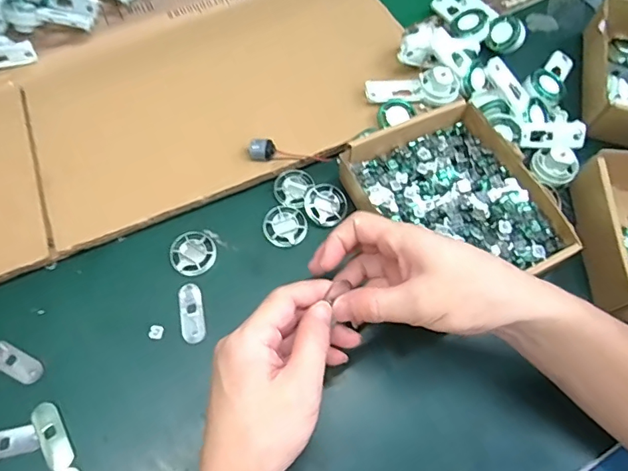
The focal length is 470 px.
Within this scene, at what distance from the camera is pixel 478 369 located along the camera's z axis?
39.6 cm

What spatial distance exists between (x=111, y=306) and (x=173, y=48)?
0.296 metres

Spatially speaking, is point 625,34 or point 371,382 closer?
point 371,382

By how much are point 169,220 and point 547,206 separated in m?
0.334

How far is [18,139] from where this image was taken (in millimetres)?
452

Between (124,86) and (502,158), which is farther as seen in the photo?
(124,86)

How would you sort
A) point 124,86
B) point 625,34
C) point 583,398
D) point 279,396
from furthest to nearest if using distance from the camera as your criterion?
point 625,34 → point 124,86 → point 583,398 → point 279,396

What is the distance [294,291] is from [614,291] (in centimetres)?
26.0

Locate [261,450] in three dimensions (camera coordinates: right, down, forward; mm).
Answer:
(-30, 115, 268)

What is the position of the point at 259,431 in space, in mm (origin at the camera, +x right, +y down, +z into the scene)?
(-31, 106, 270)

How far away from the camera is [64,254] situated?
404 mm

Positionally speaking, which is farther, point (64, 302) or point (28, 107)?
point (28, 107)

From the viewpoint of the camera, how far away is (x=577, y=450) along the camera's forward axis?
0.371 meters

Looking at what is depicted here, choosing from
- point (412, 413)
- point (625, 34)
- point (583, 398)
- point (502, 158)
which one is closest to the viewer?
point (583, 398)

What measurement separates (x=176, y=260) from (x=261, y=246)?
7.6 centimetres

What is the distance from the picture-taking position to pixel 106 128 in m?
0.464

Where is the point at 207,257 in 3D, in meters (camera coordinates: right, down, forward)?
(-0.096, 0.018, 0.422)

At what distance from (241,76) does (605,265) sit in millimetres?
390

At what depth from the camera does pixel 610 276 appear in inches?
15.56

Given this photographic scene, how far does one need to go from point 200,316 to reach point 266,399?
0.150m

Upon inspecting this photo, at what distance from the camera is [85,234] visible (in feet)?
1.343

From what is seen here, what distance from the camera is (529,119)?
1.528 ft

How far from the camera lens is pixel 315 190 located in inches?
17.42
